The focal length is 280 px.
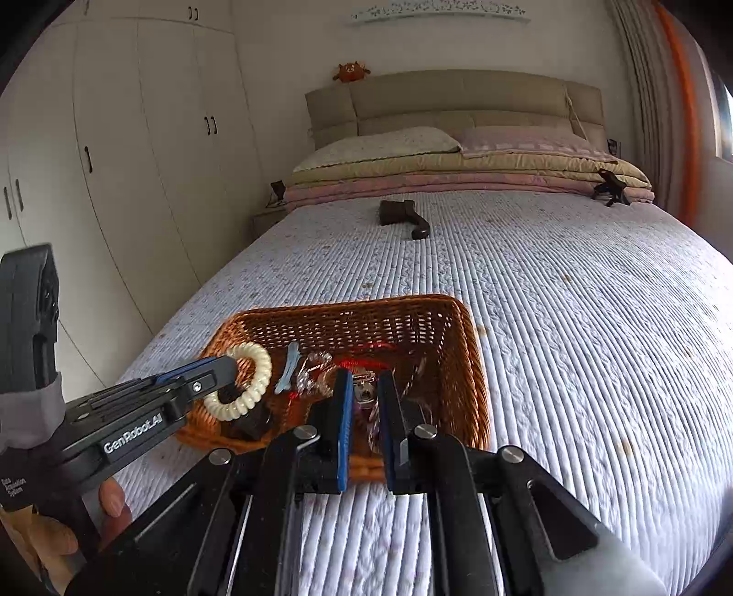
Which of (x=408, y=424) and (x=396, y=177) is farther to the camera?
(x=396, y=177)

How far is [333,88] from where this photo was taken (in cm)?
130.1

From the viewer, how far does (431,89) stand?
119.0 centimetres

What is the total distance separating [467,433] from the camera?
0.544 feet

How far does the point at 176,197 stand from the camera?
1114mm

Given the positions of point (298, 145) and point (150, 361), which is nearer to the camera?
point (150, 361)

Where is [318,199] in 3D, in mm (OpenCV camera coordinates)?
(-192, -432, 1089)

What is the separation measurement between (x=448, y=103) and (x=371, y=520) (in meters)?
1.707

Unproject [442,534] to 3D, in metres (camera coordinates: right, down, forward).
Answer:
(0.016, 0.048, 0.043)

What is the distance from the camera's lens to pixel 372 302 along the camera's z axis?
303 millimetres

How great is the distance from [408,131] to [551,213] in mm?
736

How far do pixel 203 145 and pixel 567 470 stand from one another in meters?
1.856

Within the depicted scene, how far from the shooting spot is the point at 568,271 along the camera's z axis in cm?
40.0

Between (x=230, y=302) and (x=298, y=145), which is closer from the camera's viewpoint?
(x=230, y=302)

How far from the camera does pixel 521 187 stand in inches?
35.31

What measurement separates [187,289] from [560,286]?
4.898 feet

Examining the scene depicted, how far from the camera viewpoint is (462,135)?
99.4 cm
